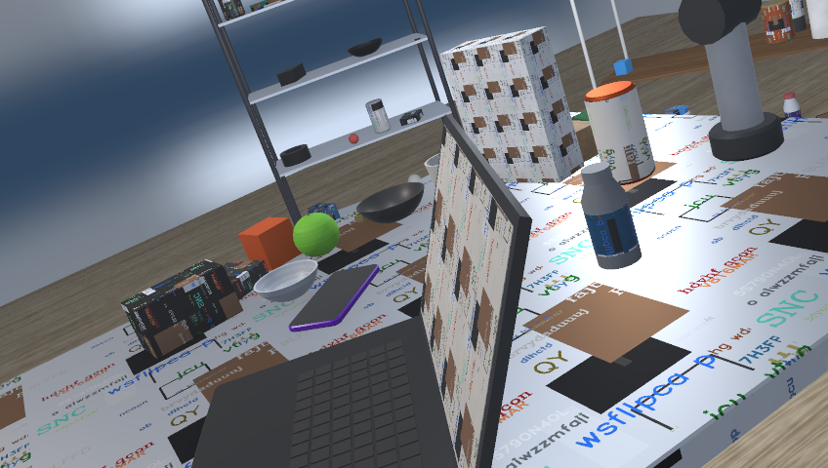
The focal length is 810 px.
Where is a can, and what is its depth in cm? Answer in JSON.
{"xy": [620, 131], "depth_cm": 101.9}
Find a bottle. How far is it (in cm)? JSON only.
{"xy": [608, 218], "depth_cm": 81.6}
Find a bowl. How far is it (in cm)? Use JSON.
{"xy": [391, 200], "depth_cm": 128.6}
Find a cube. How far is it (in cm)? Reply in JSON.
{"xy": [270, 242], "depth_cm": 120.1}
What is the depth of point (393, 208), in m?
1.19
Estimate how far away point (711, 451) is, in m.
0.57
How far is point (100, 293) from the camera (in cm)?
458.1
